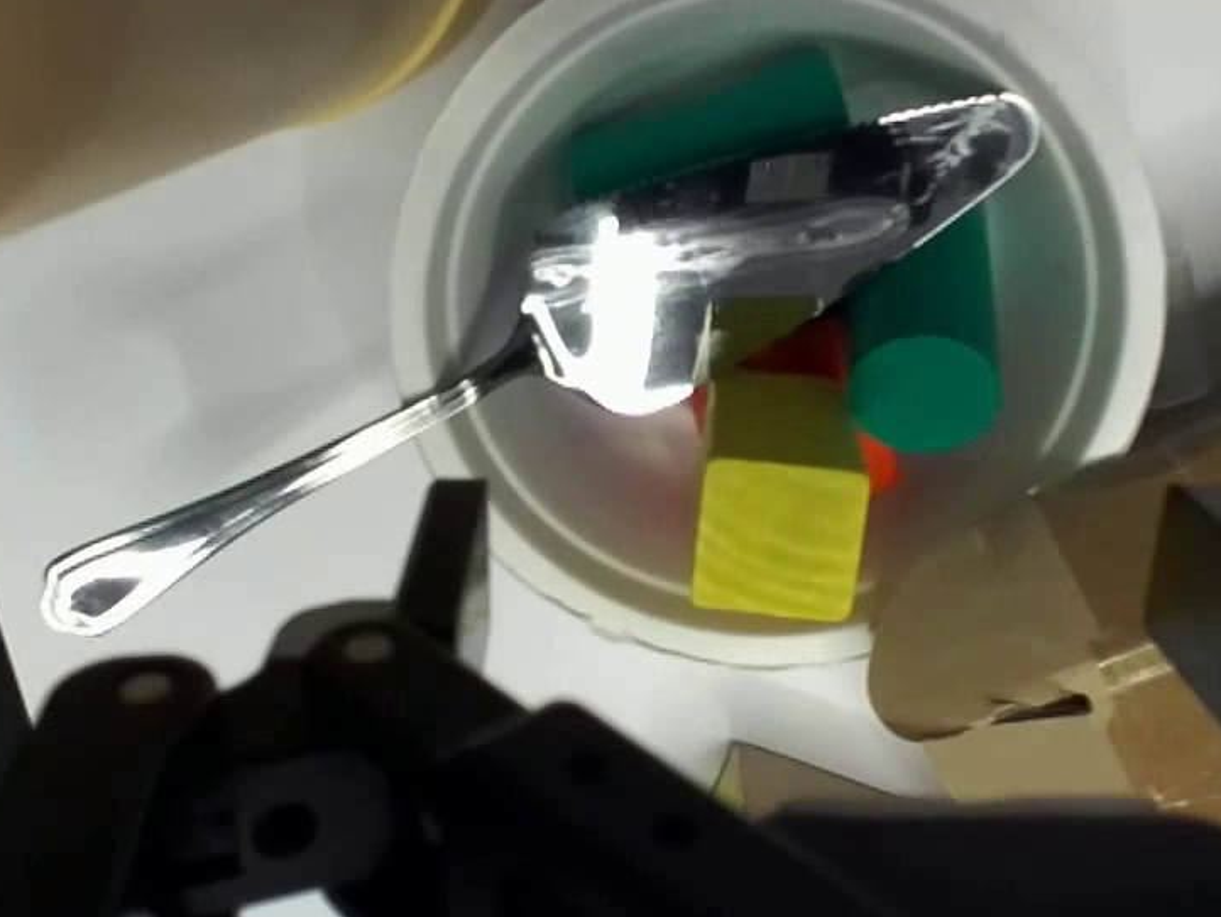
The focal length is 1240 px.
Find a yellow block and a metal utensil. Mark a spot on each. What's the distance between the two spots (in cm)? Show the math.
Yellow block: pixel (785, 491), depth ≈ 21.7 cm
Metal utensil: pixel (687, 266), depth ≈ 25.4 cm
Offset across the image ≈ 4.5 cm
Depth offset = 25.4 - 21.7 = 3.7 cm
Total distance = √(offset across the image² + depth offset²) = √(4.5² + 3.7²) = 5.8 cm
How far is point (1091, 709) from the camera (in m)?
0.24
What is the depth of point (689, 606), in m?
0.28
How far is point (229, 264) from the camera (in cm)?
32.0
